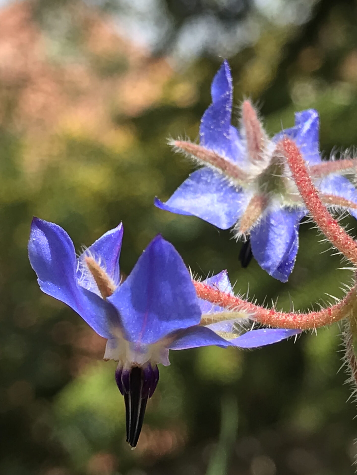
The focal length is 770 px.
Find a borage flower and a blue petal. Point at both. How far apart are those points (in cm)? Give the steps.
Borage flower: at (137, 307), depth ≈ 6.6 cm
Blue petal: at (64, 275), depth ≈ 6.8 cm
Difference in the image plane ≈ 0.7 cm
Depth difference = 6.8 - 6.6 = 0.2 cm
Total distance = sqrt(difference in the image plane^2 + depth difference^2) = sqrt(0.7^2 + 0.2^2) = 0.7 cm
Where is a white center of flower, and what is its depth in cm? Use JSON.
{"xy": [135, 353], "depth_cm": 7.4}
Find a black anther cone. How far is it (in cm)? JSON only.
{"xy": [136, 396], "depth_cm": 7.3}
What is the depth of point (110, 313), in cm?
7.0
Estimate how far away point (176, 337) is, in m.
0.07
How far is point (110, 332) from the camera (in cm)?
7.3
